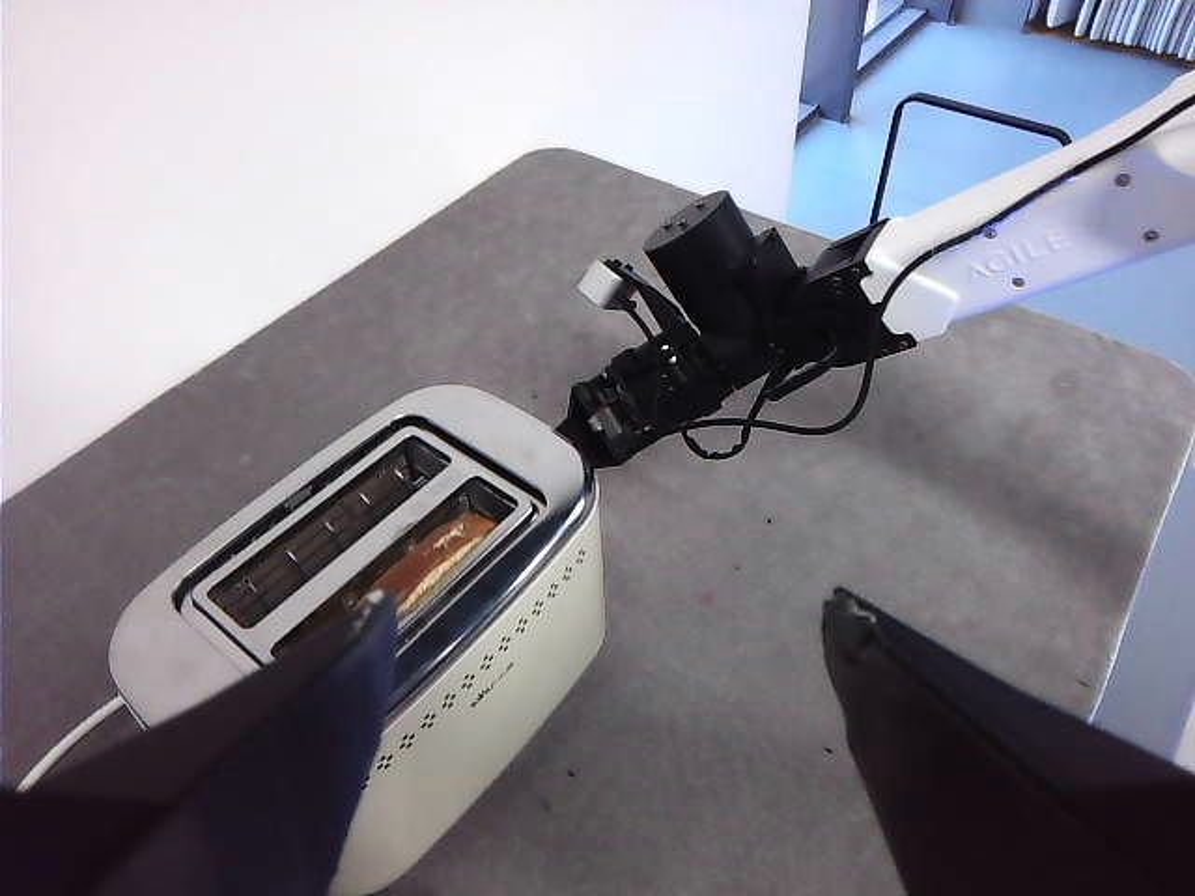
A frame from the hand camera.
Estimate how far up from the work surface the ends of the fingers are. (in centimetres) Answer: 42.6 centimetres
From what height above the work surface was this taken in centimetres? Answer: 54.2 centimetres
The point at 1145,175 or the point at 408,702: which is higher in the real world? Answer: the point at 1145,175
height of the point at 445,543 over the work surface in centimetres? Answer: 17.4 centimetres
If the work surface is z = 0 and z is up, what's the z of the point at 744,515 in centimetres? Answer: 0.0 centimetres
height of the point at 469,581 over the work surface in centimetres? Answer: 18.0 centimetres
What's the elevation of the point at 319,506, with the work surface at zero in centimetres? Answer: 17.6 centimetres
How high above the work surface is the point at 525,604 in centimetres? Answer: 15.9 centimetres
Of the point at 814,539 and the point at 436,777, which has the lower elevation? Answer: the point at 814,539
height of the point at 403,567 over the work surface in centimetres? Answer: 17.3 centimetres
